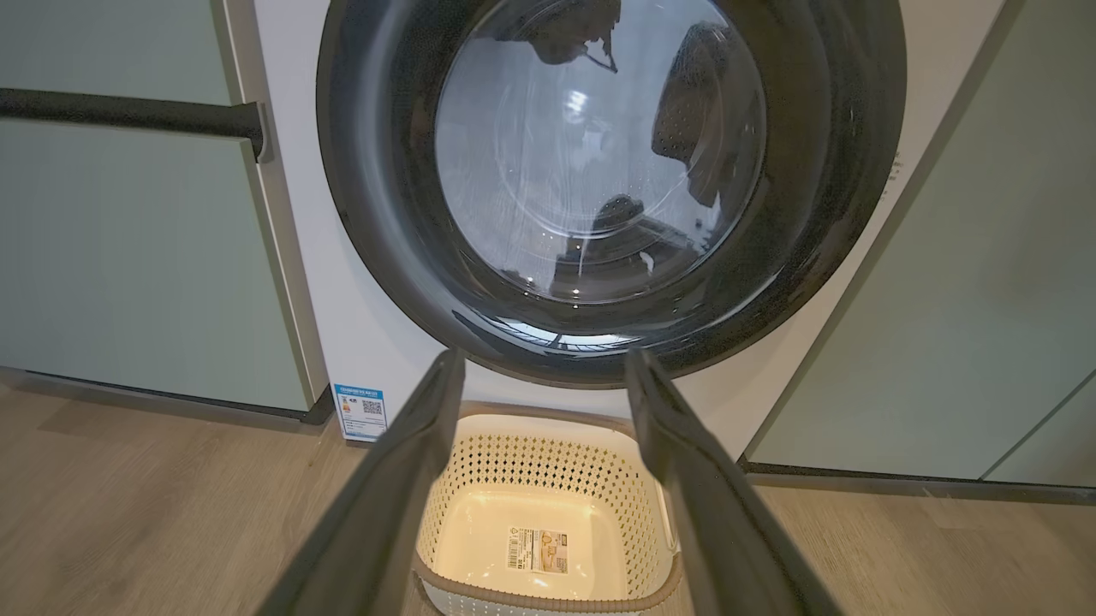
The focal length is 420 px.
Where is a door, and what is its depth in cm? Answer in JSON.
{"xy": [598, 171], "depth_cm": 39.9}
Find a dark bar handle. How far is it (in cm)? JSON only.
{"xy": [128, 116], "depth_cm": 37.7}
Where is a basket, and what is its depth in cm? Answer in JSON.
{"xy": [532, 462], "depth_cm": 60.6}
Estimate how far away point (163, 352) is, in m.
0.556
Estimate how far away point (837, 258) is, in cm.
37.8
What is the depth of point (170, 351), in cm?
55.4
